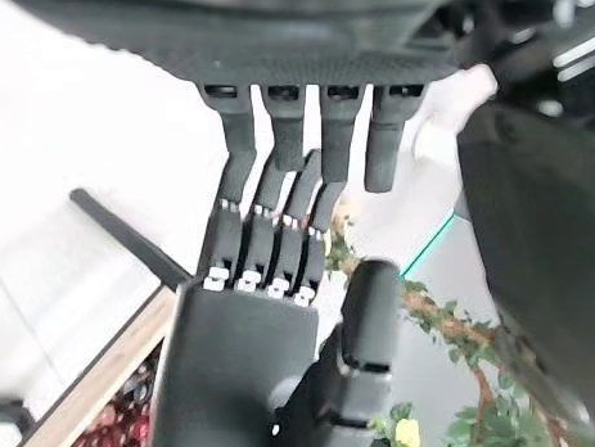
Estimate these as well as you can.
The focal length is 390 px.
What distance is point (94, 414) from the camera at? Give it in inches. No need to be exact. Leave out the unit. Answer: 21
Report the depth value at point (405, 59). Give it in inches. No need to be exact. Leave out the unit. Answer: 3
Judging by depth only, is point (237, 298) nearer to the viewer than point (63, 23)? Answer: no
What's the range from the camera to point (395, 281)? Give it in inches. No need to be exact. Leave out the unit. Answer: 6
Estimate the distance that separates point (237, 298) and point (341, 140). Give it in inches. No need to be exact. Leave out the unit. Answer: 4
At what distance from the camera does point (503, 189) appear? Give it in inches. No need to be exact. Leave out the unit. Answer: 3
